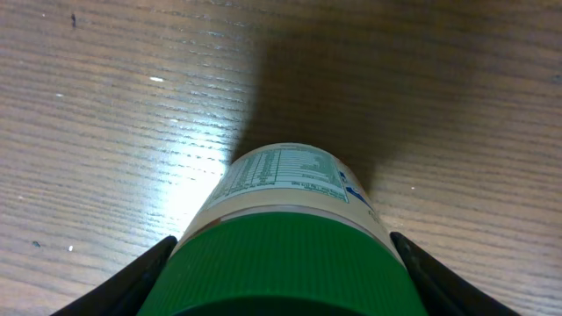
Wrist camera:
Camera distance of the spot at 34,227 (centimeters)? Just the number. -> 14.3
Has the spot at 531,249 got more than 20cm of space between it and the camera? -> Nope
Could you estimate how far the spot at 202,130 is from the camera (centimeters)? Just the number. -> 12.2
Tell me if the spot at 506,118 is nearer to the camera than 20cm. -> Yep
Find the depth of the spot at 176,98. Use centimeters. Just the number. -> 11.9
